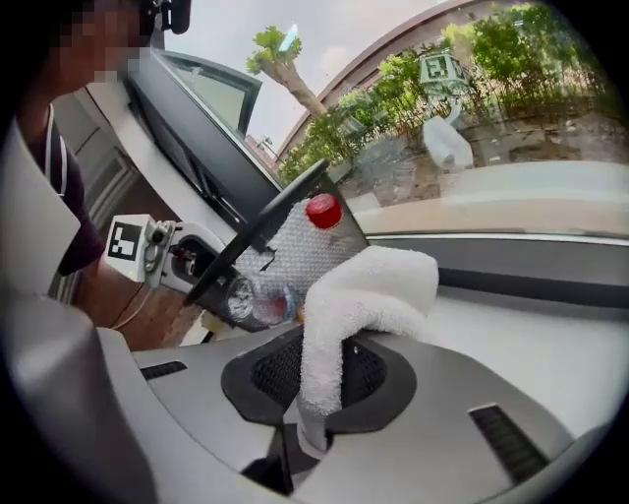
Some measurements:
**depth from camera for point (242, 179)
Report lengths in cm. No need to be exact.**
Approximately 39 cm.

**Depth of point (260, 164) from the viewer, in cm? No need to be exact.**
Approximately 42 cm.

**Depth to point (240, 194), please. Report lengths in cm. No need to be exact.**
Approximately 39 cm.

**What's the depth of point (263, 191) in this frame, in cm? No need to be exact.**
Approximately 43 cm.

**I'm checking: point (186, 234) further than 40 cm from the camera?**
No.

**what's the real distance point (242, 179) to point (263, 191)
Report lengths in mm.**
Approximately 75 mm.

